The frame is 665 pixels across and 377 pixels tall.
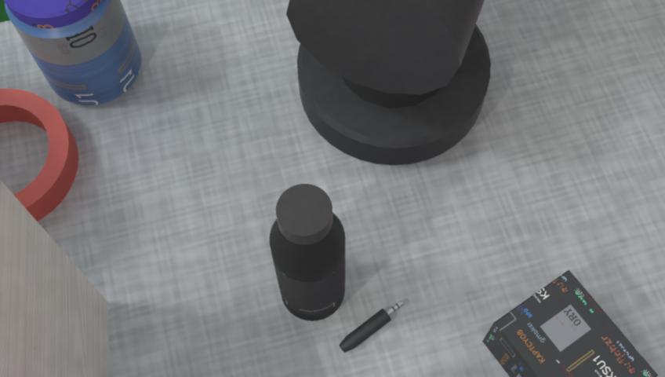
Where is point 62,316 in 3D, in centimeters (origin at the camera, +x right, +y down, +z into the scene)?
(-14.8, 7.0, 45.2)

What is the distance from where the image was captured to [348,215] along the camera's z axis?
58.3cm

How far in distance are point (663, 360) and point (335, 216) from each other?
24.4 centimetres

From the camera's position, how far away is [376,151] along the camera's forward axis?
579 mm

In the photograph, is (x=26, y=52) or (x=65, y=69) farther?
(x=26, y=52)

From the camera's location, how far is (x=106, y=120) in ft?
2.027

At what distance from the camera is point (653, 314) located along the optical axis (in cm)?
55.1

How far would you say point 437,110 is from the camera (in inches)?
22.75

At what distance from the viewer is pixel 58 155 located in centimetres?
57.9

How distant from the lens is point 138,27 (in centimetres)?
65.2

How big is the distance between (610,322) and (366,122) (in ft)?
0.676

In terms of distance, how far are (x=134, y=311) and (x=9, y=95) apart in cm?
18.6

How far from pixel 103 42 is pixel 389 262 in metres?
0.246

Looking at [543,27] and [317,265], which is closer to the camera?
[317,265]

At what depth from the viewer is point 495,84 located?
62.7 centimetres

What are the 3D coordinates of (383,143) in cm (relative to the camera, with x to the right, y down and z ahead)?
(3.5, -3.1, 57.0)

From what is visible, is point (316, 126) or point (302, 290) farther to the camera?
point (316, 126)
